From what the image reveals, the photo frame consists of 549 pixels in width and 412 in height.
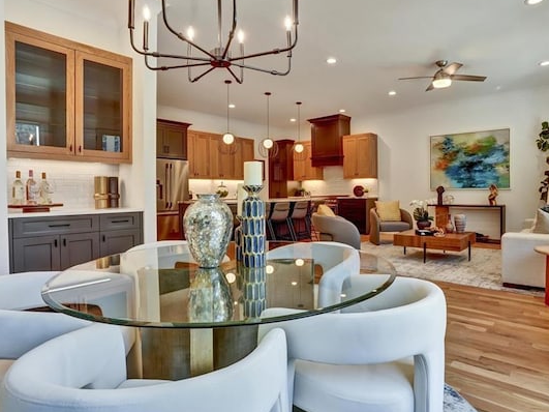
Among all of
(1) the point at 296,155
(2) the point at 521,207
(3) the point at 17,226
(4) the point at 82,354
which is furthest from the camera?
(1) the point at 296,155

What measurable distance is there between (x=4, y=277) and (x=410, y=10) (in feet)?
13.0

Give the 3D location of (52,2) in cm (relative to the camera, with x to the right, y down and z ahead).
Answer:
(-202, -185, 326)

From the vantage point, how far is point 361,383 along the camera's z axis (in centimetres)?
116

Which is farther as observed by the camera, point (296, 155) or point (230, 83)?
point (296, 155)

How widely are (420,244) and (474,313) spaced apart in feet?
6.48

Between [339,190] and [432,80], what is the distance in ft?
13.1

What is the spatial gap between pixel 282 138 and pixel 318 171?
173 cm

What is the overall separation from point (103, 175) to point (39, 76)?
1033 mm

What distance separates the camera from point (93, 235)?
3178 millimetres

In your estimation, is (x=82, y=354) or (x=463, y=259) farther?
(x=463, y=259)

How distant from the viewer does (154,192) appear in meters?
3.57

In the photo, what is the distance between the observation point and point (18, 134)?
3038mm

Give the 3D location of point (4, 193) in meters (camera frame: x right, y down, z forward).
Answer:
(-1.90, -0.09, 2.55)

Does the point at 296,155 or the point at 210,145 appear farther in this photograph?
the point at 296,155

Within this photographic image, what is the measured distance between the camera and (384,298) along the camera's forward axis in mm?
1569

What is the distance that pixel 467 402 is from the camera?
1705mm

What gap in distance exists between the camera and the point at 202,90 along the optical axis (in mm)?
6364

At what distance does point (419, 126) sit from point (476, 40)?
11.5 ft

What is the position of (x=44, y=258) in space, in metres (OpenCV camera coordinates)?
(-1.85, 0.42, 2.90)

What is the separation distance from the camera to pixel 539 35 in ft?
13.2

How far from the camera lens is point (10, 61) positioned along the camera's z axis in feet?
9.70

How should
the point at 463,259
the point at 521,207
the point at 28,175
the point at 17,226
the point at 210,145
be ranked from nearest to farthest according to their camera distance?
the point at 17,226 → the point at 28,175 → the point at 463,259 → the point at 521,207 → the point at 210,145
